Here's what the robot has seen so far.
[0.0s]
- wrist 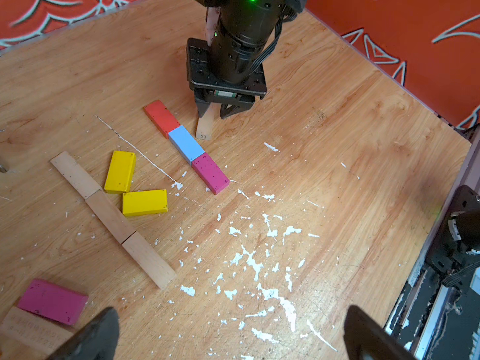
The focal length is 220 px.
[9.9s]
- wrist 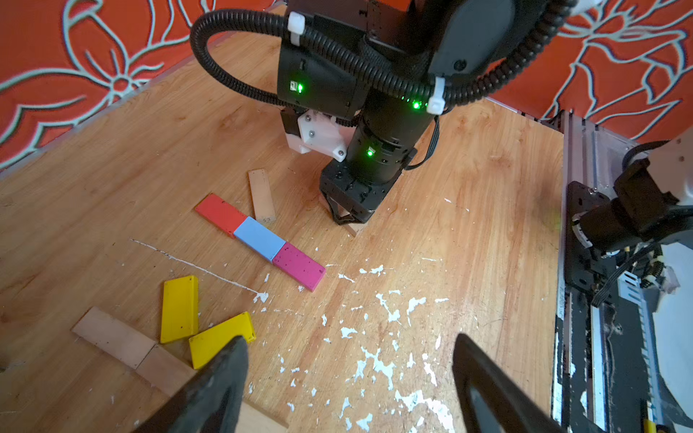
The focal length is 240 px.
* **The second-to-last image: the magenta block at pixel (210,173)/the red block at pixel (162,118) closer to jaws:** magenta block
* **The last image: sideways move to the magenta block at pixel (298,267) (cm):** 6.3 to the left
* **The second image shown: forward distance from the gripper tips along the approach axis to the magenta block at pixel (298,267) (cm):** 16.9
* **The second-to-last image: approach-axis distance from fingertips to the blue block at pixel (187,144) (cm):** 28.4
